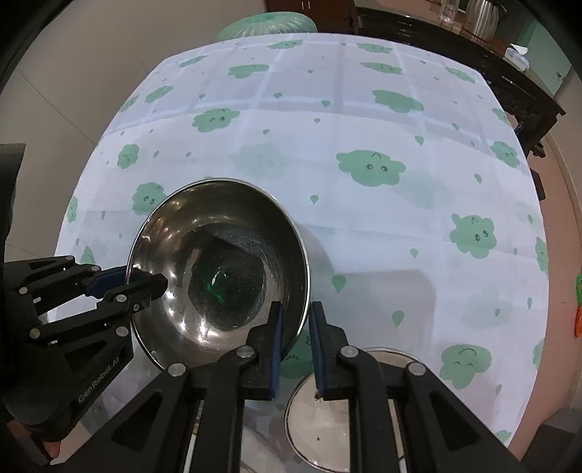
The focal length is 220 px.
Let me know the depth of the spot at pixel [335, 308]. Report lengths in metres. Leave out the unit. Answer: 0.171
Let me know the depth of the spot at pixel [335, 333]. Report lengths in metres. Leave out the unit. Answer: 0.090
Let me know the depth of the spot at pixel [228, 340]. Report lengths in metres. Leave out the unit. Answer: 0.139
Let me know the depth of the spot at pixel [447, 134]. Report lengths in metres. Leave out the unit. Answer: 0.196
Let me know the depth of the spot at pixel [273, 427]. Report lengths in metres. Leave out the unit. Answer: 0.151
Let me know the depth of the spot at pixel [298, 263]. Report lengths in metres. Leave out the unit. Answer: 0.123
